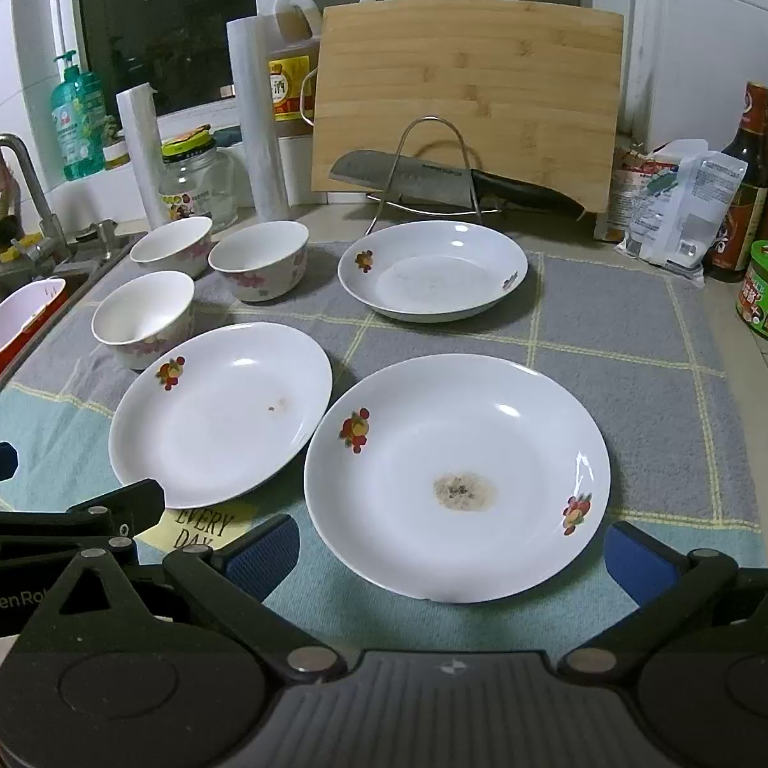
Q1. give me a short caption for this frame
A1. White floral plates and bowls laid out on a gray and teal cloth on a kitchen counter.

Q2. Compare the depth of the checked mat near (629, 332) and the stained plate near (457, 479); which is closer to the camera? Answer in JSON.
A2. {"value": "stained plate"}

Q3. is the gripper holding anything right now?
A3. No, the jaws are open and nothing is gripped between them.

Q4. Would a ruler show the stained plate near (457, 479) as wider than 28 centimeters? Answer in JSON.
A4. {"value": false}

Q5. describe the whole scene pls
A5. A kitchen counter is covered with a gray and teal cloth holding three white plates and three small bowls, and two of the plates have visible marks on them. Behind them are a wooden cutting board, a large knife by a wire rack, a glass jar and rolls of plastic. A sink with a faucet and a green pump bottle are on the left, with a dark sauce bottle and some packages on the right.

